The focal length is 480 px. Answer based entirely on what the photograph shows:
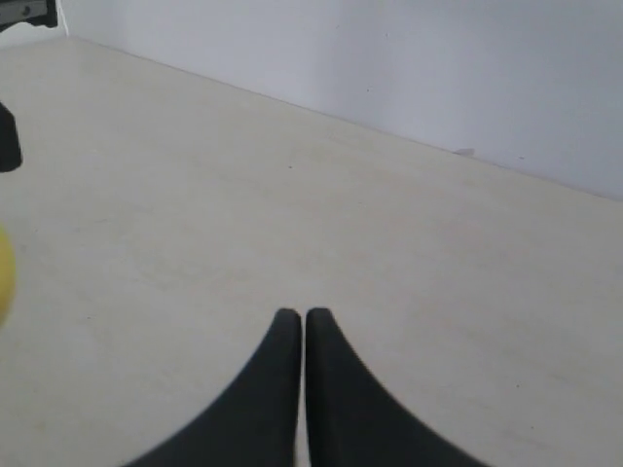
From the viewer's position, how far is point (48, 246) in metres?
0.41

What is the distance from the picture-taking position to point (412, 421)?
7.1 centimetres

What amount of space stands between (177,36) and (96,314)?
0.56 m

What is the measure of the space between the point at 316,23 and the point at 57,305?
0.43 m

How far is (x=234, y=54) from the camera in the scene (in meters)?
0.71

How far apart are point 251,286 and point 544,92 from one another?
33.8 cm

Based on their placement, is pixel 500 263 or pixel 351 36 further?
pixel 351 36

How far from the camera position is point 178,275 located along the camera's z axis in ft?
1.23

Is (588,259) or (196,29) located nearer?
(588,259)

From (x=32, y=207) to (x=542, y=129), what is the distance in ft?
1.65

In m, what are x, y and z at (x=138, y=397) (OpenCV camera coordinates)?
(-0.100, 0.107, 0.283)

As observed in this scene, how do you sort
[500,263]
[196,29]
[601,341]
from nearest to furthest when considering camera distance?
[601,341], [500,263], [196,29]

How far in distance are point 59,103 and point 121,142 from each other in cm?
17.5

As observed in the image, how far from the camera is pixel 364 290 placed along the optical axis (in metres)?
0.36

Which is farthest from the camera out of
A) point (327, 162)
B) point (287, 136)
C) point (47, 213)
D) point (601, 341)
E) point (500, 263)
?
point (287, 136)

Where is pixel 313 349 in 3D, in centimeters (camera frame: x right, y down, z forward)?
(0.1, 2.6, 9.4)

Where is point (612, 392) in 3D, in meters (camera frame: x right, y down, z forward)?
(0.180, 0.106, 0.288)

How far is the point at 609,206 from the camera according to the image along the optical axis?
1.526ft

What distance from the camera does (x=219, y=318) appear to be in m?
0.34

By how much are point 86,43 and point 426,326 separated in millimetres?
922

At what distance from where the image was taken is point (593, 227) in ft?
1.43

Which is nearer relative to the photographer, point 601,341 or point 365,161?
point 601,341

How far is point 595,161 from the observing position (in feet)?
1.54
